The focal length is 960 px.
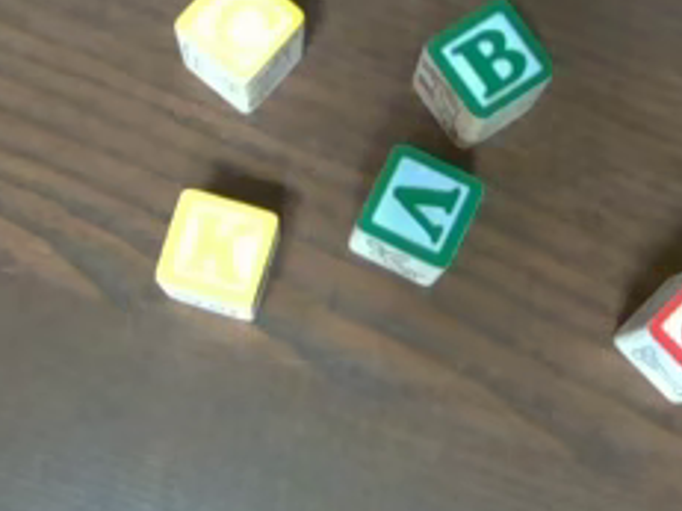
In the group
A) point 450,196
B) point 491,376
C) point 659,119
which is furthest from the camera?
point 659,119

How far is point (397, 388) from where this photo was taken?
30.9 cm

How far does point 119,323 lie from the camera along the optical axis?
1.009 ft

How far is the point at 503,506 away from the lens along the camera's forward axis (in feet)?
0.99

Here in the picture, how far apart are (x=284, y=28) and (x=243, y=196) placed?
0.06 m

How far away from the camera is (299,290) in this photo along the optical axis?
313mm

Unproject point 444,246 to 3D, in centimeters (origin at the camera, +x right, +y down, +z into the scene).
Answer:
(3.0, -0.2, 28.7)

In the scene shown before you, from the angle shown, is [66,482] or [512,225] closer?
[66,482]

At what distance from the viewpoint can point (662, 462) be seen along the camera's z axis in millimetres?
309

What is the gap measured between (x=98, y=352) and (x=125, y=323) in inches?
0.50

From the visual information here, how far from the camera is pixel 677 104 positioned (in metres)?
0.33

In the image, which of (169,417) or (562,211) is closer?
(169,417)

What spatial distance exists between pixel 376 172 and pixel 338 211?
1.8 centimetres

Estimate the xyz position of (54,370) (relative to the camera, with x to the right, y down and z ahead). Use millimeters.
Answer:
(-93, 37, 303)

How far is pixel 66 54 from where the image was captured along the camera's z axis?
12.78 inches

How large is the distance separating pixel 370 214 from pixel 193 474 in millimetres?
99

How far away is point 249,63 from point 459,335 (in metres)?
0.11

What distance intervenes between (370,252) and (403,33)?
80mm

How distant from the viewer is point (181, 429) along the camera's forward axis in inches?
11.89

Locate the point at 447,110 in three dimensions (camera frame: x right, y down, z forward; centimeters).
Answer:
(3.3, -4.6, 31.4)

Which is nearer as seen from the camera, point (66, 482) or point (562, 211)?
point (66, 482)

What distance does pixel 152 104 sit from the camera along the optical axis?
323 millimetres

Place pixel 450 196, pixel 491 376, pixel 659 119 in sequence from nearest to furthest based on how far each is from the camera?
pixel 450 196
pixel 491 376
pixel 659 119
